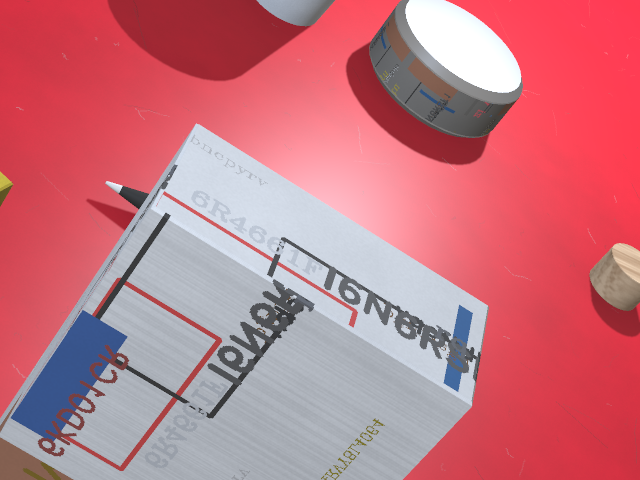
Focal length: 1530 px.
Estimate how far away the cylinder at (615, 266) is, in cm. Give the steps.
Actual size ~ 3.2 cm
Opposite edges: (615, 245), (615, 306)
Size in the image = 306 - 245 = 61 px
Depth = focal length * actual size / size in the image = 1530 * 3.2 / 61 = 80.3 cm
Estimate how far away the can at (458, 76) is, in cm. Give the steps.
Actual size ~ 8.3 cm
Opposite edges: (385, 22), (506, 112)
Size in the image = sqrt((506 - 385)**2 + (112 - 22)**2) = 151 px
Depth = focal length * actual size / size in the image = 1530 * 8.3 / 151 = 84.1 cm
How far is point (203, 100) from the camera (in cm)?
73.3
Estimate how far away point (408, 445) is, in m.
0.38
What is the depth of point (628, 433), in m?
0.73
